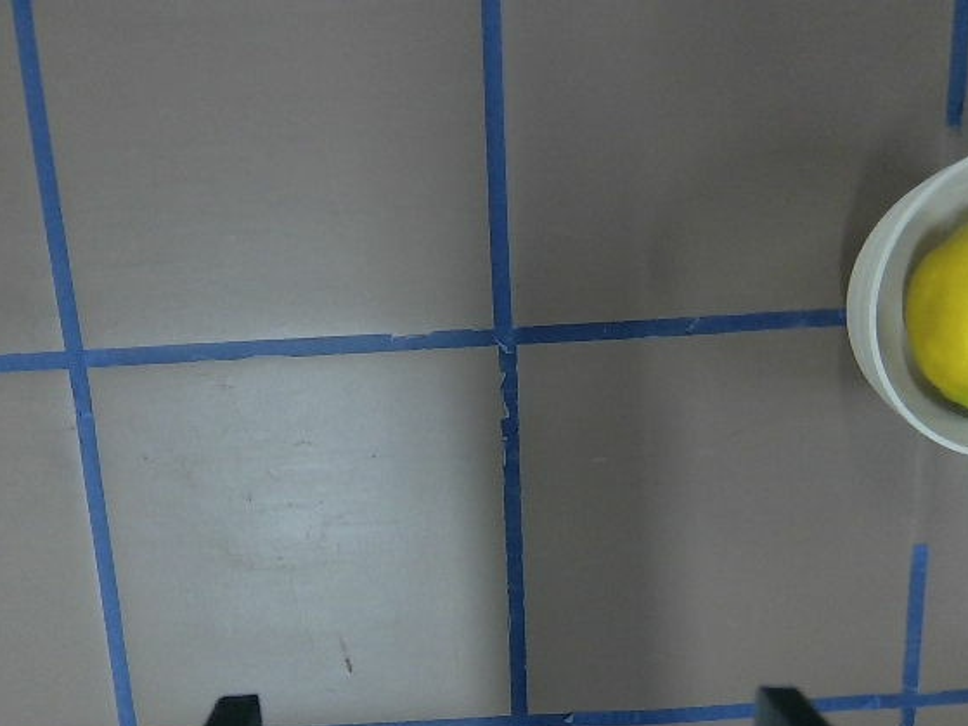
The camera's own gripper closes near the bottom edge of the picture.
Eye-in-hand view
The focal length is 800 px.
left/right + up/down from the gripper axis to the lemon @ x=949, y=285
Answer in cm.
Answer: 23.7 centimetres to the right; 9.6 centimetres up
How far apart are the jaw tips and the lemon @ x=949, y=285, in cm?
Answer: around 35.8 centimetres
